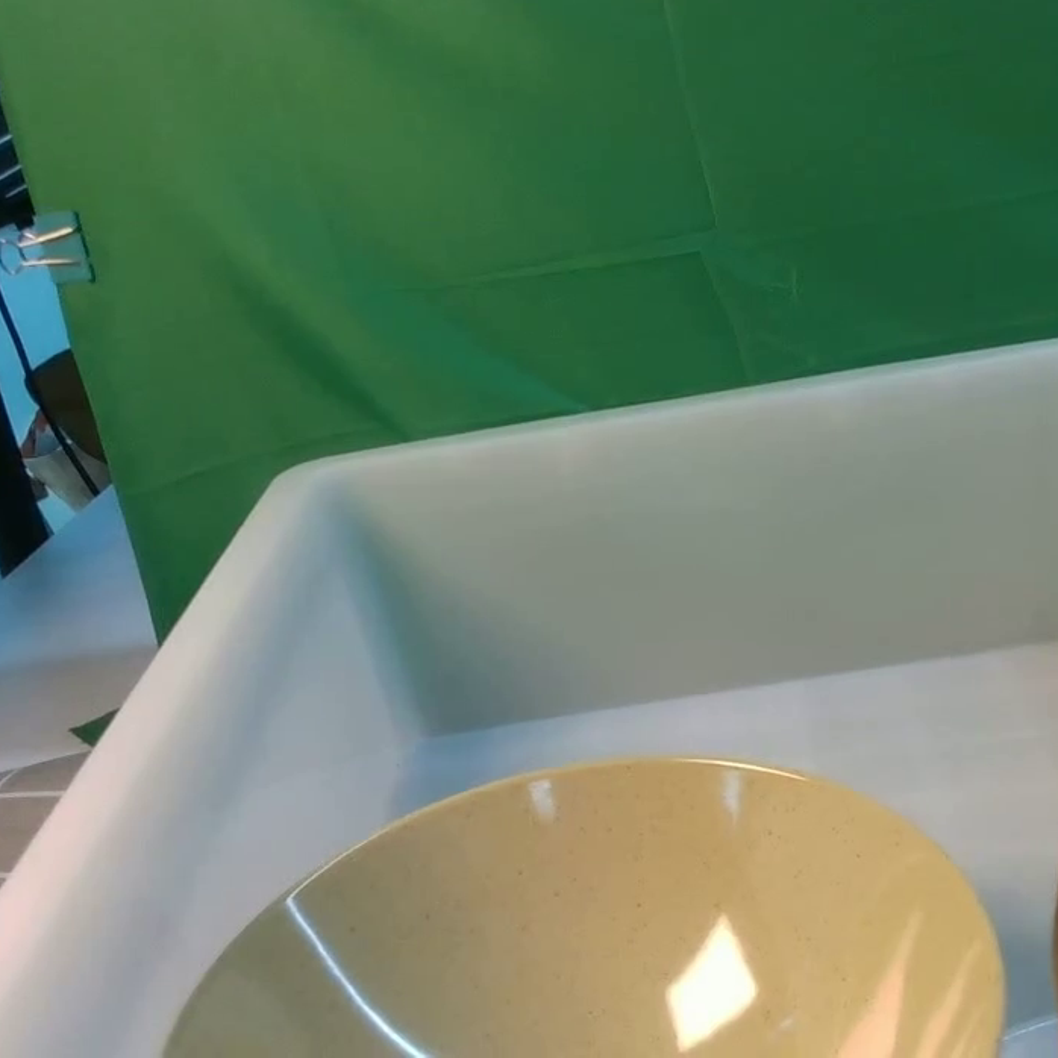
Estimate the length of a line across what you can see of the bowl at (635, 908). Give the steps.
Physical size ≈ 21.3 cm
Edges: (267, 908), (981, 908)
Size in the image = 981 - 267 = 714 px
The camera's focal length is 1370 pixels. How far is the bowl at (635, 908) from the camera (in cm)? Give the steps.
Depth = focal length · physical size / size in the image = 1370 · 21.3 / 714 = 40.9 cm
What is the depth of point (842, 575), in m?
0.68
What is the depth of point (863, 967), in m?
0.40
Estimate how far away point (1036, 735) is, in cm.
61.6
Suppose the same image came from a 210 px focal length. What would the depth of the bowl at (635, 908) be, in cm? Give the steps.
Depth = focal length · physical size / size in the image = 210 · 21.3 / 714 = 6.3 cm
